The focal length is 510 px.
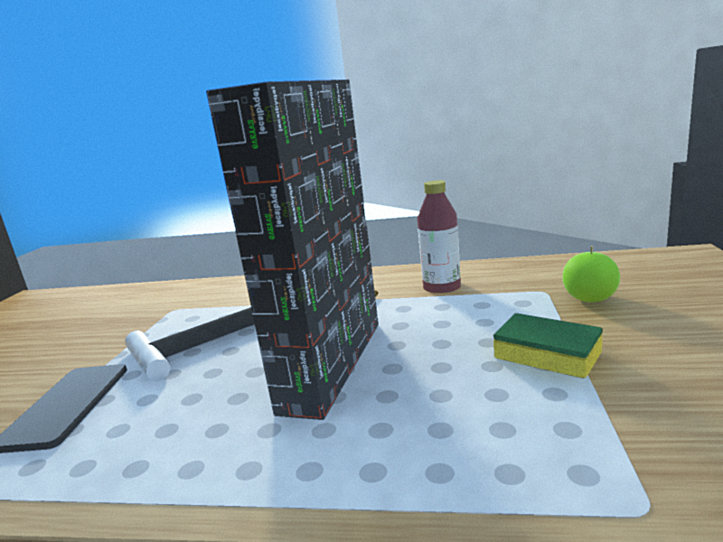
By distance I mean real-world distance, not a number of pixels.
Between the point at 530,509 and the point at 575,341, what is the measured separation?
0.662 ft

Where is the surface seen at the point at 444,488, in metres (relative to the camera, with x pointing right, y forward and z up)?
(0.062, 0.378, -0.162)

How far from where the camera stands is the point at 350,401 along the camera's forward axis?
0.50 metres

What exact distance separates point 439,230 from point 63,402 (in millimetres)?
499

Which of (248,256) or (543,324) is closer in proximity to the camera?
(248,256)

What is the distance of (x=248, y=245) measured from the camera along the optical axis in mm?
431

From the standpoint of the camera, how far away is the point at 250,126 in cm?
39.2

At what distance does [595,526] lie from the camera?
33.2cm

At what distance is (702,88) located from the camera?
1.47 metres

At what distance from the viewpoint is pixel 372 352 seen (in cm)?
58.8

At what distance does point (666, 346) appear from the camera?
0.53 meters

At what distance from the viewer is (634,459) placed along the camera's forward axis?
38.4cm

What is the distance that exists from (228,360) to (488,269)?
424mm

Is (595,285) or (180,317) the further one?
(180,317)

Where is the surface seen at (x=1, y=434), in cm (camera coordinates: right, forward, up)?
(-35.9, 50.5, -16.3)

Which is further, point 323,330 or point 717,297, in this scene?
point 717,297

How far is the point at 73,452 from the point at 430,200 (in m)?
0.51
